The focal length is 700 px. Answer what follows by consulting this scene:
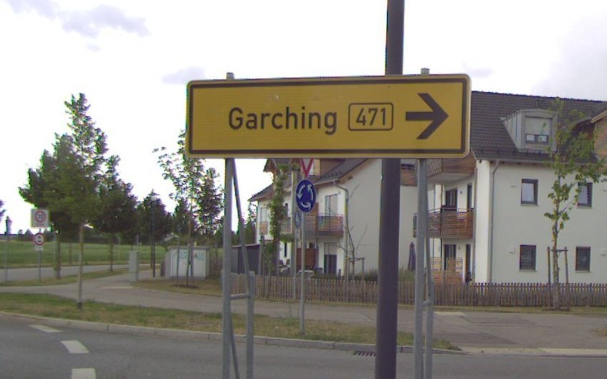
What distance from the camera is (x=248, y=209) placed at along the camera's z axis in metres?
72.0

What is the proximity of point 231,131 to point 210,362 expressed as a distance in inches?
215

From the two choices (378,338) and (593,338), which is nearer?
(378,338)

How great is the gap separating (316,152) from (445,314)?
1478cm

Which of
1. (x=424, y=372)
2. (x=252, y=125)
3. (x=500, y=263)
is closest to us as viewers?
(x=252, y=125)

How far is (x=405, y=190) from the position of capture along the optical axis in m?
43.7

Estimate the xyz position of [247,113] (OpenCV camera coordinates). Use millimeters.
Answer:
(-322, -426, 4343)

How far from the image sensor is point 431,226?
110ft

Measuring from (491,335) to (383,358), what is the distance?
4.22 m

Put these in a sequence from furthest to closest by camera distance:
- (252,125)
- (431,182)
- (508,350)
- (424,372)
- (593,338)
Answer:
(431,182) → (593,338) → (508,350) → (424,372) → (252,125)

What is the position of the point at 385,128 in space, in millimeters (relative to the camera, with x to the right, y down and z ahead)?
(472, -339, 4034)

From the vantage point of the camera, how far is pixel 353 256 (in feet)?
42.0

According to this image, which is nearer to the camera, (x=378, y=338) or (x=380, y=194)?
(x=378, y=338)

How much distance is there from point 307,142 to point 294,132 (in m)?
0.10

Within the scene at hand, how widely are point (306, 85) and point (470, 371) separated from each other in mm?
5668

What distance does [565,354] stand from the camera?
10.6 metres

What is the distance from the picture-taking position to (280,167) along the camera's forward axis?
4509mm

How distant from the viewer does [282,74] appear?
429 cm

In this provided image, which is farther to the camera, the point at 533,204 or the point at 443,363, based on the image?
the point at 533,204

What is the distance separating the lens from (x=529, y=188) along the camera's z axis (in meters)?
31.0

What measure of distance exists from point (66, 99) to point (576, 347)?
1420 cm

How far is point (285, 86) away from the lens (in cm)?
427

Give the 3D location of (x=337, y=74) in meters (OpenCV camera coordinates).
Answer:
(0.21, -0.64, 4.16)
